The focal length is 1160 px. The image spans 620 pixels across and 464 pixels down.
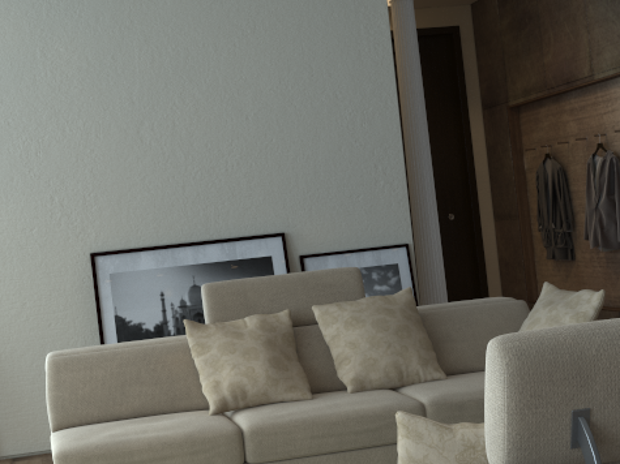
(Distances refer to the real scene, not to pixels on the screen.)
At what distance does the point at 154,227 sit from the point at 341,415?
2.41 m

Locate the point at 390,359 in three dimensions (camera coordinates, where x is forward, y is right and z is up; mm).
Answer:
(5327, 368, -581)

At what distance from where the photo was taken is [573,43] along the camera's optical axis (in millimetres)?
8733

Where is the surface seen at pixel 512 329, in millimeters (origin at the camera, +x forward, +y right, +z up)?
(5678, 979, -471)

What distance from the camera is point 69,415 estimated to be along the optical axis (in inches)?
201

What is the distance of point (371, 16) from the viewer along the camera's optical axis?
724 centimetres

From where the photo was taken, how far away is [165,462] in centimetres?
468

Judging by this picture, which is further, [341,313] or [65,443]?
[341,313]

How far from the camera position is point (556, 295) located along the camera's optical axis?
5.51 m

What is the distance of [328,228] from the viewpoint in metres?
7.16

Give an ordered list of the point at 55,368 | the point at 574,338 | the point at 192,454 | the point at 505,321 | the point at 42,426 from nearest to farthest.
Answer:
1. the point at 574,338
2. the point at 192,454
3. the point at 55,368
4. the point at 505,321
5. the point at 42,426

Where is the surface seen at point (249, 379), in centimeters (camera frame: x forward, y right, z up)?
(512, -27, -65)

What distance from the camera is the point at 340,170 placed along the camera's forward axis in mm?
7178

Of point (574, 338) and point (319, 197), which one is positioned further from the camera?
point (319, 197)

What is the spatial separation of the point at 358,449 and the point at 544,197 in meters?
5.08

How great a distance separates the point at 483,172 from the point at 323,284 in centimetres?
521

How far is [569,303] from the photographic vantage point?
532 cm

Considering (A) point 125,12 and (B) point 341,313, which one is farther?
(A) point 125,12

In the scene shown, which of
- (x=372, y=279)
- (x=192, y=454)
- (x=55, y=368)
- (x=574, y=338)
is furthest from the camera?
(x=372, y=279)

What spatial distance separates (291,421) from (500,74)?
5912mm

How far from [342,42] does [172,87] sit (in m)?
1.11

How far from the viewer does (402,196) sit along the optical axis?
7.27 m

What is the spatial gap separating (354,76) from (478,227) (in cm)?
364
